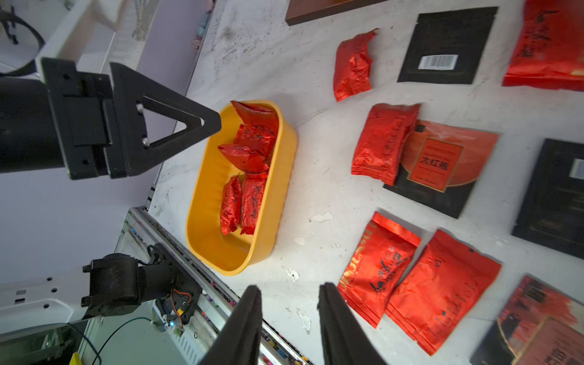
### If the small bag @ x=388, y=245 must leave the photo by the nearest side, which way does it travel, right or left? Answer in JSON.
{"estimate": "right"}

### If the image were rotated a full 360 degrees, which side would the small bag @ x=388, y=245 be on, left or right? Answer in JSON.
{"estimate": "right"}

